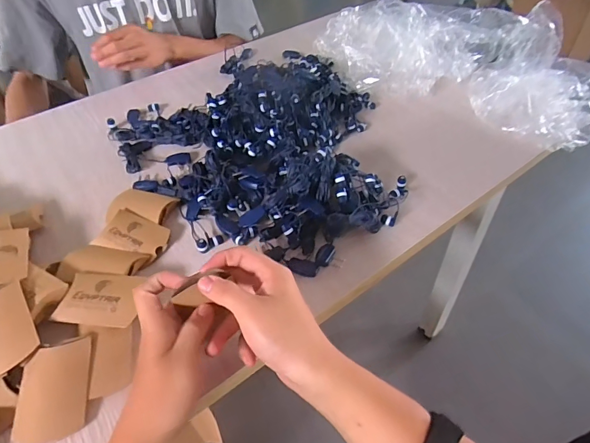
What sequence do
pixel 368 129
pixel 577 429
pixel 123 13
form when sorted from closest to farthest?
pixel 368 129
pixel 123 13
pixel 577 429

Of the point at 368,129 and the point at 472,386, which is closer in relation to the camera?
the point at 368,129

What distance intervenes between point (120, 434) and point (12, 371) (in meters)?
0.145

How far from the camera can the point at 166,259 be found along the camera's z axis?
1.553ft

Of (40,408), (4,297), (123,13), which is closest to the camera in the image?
(40,408)

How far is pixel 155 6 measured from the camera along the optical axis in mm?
762

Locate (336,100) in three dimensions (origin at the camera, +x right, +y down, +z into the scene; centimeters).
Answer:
(6.3, -18.0, 59.5)

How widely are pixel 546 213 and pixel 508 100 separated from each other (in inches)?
32.88

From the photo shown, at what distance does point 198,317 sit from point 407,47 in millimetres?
539

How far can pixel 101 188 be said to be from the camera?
56.2 cm

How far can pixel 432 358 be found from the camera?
1.055 m

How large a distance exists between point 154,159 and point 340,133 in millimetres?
274

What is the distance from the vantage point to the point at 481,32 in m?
0.630

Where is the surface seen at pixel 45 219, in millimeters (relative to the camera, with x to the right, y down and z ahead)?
(-316, -3, 527)

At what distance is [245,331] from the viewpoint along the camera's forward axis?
0.324 m

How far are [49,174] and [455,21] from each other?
2.163 ft

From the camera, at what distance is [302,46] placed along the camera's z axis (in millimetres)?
779

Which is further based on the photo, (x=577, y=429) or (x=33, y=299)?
(x=577, y=429)

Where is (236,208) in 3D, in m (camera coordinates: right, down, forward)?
(-0.072, -0.016, 0.500)

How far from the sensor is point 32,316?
403 mm

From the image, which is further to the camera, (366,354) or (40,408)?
(366,354)

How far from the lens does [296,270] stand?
0.453 meters

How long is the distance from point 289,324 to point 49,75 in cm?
82.1
